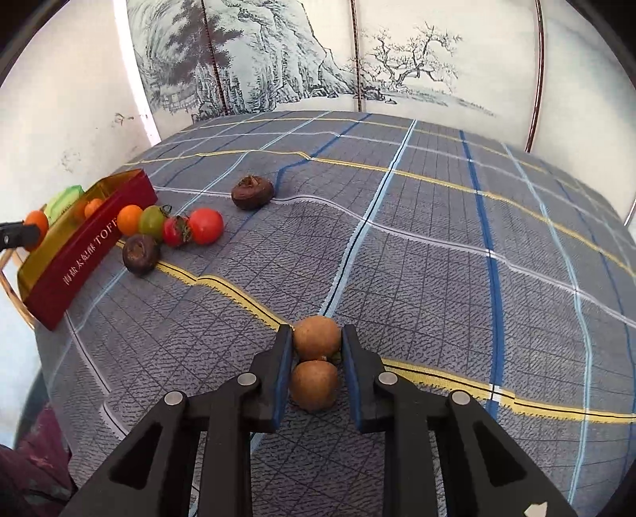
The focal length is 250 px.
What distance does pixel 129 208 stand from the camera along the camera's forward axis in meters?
0.207

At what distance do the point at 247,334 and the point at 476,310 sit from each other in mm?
139

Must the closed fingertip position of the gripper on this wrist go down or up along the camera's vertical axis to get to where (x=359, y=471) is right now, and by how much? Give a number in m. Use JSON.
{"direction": "down", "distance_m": 0.055}

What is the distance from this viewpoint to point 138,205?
24.9cm

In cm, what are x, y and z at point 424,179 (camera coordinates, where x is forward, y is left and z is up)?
(24.3, -12.2, 10.2)

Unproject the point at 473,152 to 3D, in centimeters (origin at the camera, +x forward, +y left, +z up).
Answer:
(31.0, -26.1, 19.5)

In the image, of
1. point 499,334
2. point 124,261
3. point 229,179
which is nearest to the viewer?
point 499,334

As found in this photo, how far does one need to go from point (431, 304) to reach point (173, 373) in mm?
152

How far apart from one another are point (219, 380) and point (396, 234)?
160 millimetres

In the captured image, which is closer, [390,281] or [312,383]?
[312,383]

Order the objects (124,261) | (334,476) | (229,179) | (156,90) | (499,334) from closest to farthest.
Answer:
1. (334,476)
2. (499,334)
3. (124,261)
4. (229,179)
5. (156,90)

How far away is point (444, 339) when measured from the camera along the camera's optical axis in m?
0.118

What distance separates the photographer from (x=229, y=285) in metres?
0.145

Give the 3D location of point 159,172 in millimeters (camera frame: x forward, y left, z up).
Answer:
(362, 294, 183)

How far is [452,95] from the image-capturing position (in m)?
0.433

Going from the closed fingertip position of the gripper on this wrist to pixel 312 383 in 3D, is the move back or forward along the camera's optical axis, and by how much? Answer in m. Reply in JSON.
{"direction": "back", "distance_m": 0.032}

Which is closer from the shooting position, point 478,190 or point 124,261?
point 124,261

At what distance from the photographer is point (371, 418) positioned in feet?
0.211

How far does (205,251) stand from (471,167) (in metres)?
0.345

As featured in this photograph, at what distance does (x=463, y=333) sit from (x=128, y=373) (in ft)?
0.635

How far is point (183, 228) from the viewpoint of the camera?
0.596 feet

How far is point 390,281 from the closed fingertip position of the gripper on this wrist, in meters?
0.058

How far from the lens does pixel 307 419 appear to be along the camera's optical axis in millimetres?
102

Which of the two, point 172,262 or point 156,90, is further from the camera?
point 156,90

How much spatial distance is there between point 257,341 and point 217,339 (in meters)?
0.022

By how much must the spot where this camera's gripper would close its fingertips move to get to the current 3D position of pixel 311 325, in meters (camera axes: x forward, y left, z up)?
(-0.017, 0.003, 0.011)

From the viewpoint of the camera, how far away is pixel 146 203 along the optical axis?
262mm
